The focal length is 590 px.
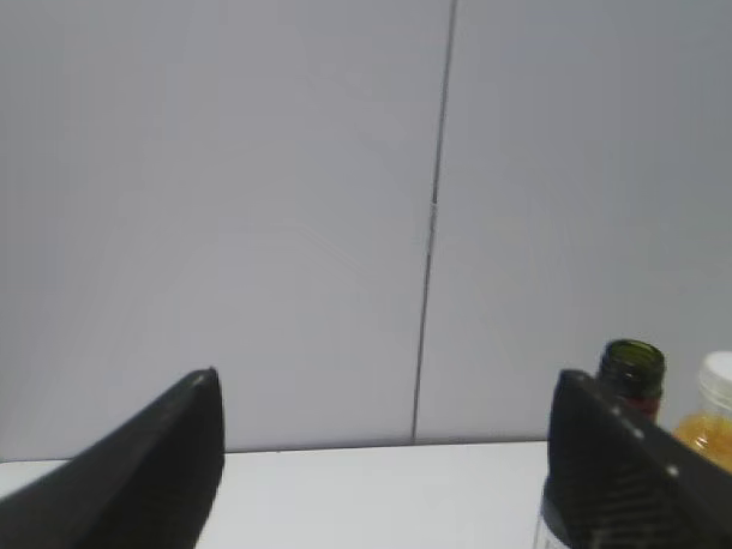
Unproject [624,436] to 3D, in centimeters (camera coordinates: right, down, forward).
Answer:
(3.9, 2.5, 9.0)

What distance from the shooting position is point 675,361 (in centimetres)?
54.4

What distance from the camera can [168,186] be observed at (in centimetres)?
44.1

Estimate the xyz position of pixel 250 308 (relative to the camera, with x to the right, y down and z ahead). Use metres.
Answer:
(-0.095, 0.028, 0.486)

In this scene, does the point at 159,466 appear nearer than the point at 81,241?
Yes

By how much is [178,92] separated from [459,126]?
204 millimetres

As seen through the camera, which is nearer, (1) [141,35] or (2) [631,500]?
(2) [631,500]

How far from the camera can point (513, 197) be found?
1.529ft

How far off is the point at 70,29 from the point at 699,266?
0.519m

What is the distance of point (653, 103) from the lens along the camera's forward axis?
0.446m

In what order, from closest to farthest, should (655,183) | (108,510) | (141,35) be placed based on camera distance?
(108,510)
(141,35)
(655,183)

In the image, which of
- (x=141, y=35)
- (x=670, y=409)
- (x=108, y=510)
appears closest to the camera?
(x=108, y=510)

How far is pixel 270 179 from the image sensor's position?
444mm

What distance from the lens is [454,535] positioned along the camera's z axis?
1.481 feet

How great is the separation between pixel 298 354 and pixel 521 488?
0.218m

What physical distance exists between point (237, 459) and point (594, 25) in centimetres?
45.5

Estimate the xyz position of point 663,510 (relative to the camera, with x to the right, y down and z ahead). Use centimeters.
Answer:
(3.9, 3.1, 7.8)

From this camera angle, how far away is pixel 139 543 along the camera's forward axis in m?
0.084

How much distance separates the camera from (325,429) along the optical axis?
1.769 ft

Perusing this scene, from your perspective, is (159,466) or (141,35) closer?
(159,466)

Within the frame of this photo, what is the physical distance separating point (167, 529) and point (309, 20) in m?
0.375

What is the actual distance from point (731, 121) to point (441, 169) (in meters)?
0.231

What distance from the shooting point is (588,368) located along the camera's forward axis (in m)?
0.537
